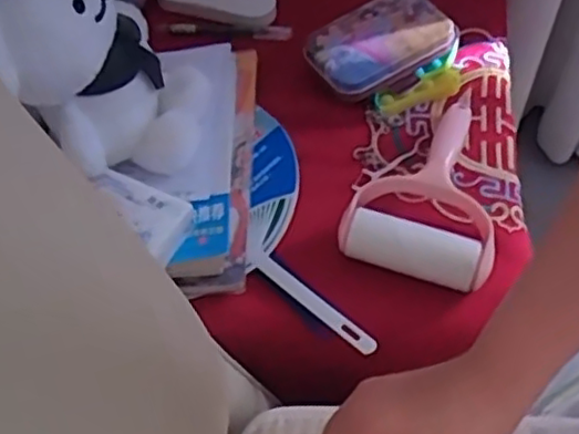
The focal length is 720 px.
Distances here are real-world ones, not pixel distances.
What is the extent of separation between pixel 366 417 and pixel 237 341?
18.9 centimetres

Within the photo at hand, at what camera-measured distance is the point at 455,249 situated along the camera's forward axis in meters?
0.578

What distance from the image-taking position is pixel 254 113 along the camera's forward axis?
0.674 m

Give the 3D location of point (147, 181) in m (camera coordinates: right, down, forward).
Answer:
(-0.118, -0.030, 0.594)

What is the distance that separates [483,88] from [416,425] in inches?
15.82

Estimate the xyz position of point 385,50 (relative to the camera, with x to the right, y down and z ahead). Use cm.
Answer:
(8.8, -15.3, 66.9)

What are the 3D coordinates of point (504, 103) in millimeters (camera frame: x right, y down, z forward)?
(202, -107, 689)

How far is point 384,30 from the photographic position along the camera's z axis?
2.276 ft

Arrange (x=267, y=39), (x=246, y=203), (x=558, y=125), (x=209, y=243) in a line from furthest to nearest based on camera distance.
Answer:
(x=558, y=125)
(x=267, y=39)
(x=246, y=203)
(x=209, y=243)

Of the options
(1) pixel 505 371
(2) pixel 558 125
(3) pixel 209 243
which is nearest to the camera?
(1) pixel 505 371

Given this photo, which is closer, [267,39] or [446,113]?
[446,113]

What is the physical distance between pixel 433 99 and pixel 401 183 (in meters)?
0.133

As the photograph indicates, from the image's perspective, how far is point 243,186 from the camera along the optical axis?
2.078ft

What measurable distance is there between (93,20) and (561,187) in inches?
35.71

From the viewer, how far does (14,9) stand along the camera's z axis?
1.524 feet

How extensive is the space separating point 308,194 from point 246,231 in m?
0.068

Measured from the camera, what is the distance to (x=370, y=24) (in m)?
0.692

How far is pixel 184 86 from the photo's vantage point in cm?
59.9

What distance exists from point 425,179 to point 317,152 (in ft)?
0.387

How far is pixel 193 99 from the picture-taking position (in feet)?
1.994

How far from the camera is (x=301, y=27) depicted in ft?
2.469

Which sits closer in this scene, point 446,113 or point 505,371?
point 505,371

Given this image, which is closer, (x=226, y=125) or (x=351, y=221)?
(x=351, y=221)
